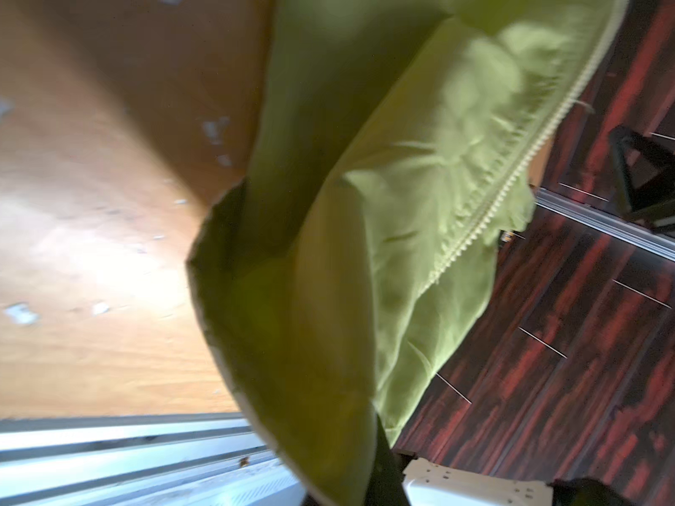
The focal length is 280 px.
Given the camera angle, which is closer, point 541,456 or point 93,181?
point 93,181

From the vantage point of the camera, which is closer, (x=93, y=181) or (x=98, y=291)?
(x=93, y=181)

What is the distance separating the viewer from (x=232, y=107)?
0.474 feet

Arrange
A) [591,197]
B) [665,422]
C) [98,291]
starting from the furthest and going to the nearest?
[591,197] → [665,422] → [98,291]

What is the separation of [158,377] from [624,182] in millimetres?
427

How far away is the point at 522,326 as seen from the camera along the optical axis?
0.724 meters

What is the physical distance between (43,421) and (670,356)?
1002 mm

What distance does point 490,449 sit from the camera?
0.652 meters

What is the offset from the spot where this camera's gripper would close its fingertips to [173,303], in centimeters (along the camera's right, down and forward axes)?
(-10.1, -2.4, 8.0)

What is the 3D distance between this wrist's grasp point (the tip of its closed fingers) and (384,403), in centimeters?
17.0

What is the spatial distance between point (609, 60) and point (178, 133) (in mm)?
700

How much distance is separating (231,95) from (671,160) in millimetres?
383

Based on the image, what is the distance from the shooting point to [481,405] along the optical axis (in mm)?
692

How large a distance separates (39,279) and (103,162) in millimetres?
53

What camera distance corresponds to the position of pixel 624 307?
0.653 metres

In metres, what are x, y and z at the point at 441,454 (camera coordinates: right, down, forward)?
(0.261, 0.472, 0.689)

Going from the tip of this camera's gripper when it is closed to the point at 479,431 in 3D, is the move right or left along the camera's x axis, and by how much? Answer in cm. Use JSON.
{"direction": "right", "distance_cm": 34.7}

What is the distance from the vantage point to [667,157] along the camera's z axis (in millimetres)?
253

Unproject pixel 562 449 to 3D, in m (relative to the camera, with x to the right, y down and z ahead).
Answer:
(0.504, 0.412, 0.600)

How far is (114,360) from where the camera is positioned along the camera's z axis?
164mm

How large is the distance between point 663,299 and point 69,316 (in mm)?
1030

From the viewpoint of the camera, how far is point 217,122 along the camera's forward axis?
144 mm

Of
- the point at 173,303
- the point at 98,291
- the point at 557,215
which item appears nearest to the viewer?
the point at 98,291

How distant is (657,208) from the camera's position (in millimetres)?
237

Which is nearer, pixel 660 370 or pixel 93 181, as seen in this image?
pixel 93 181

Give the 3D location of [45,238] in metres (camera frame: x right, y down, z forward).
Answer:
(-0.117, -0.005, 0.121)

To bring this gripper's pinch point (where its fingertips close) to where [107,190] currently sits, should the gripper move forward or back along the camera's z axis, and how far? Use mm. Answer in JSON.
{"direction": "forward", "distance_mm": 34}
